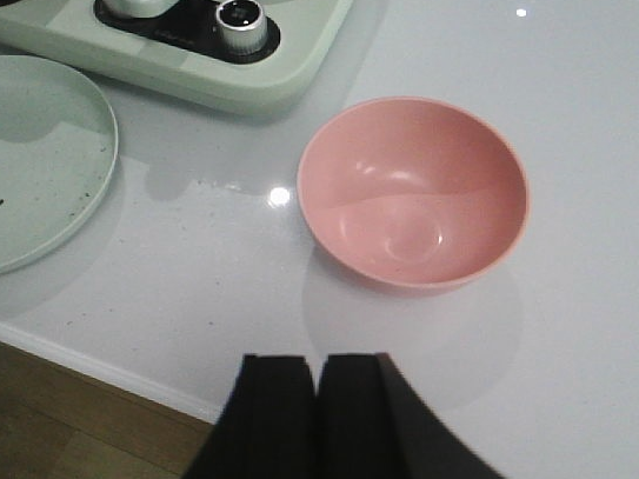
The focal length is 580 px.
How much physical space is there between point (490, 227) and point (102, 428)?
934mm

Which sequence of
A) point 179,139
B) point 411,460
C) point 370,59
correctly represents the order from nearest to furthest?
point 411,460 < point 179,139 < point 370,59

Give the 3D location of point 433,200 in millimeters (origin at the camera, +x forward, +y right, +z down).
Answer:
(384, 75, -26)

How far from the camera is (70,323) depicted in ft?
1.14

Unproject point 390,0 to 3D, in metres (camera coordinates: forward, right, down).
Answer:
(0.504, 0.061, -0.206)

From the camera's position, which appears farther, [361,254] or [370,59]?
[370,59]

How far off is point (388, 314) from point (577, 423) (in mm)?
119

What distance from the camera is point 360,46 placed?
0.47 m

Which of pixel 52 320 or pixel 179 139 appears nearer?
pixel 52 320

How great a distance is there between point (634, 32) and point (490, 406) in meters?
0.35

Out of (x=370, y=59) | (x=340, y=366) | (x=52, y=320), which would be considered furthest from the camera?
(x=370, y=59)

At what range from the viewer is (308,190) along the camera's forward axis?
34.4 cm

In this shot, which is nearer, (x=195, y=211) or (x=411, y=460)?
(x=411, y=460)

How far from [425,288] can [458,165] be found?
0.363 ft

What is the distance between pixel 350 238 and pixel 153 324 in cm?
13.3

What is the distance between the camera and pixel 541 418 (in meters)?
0.33

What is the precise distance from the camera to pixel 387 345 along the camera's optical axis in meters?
0.35

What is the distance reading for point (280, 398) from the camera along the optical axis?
0.10m

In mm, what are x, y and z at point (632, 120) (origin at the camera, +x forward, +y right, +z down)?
(442, 233, -89)

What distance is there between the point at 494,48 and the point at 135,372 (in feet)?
1.21

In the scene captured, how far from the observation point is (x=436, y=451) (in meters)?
0.08

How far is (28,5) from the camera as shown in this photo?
0.40 m

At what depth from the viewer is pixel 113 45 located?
15.18 inches
